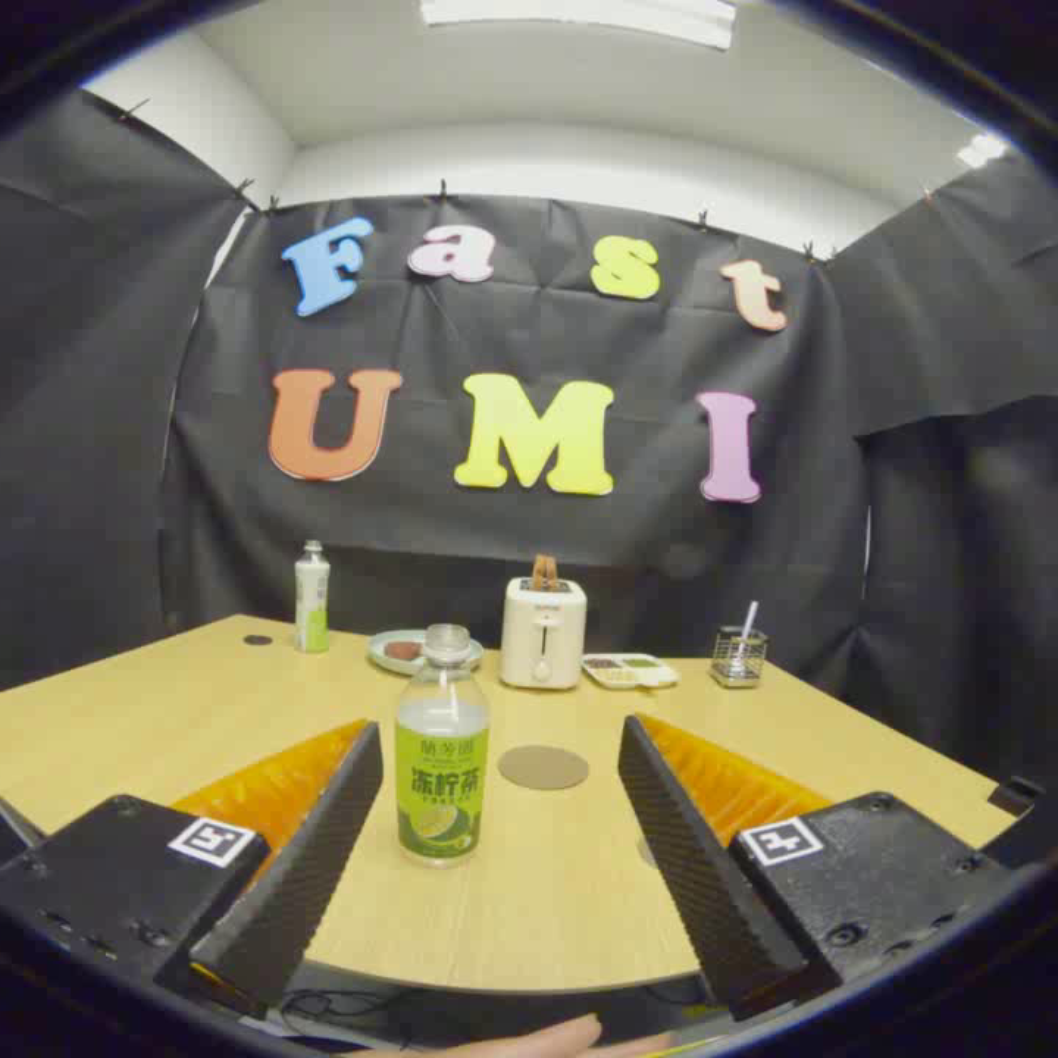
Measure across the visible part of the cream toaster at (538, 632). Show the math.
Physical size ≈ 12.3 cm
Endpoints: (503, 630), (584, 636)
Apparent size = √((584 - 503)² + (636 - 630)²) = 81 px
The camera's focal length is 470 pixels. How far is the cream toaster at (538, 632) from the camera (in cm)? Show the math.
Depth = focal length × physical size / apparent size = 470 × 12.3 / 81 = 71.4 cm
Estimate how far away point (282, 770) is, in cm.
10.2
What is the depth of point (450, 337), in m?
1.022
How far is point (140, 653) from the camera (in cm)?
55.2
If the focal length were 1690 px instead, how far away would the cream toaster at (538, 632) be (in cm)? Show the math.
Depth = focal length × physical size / apparent size = 1690 × 12.3 / 81 = 256.6 cm
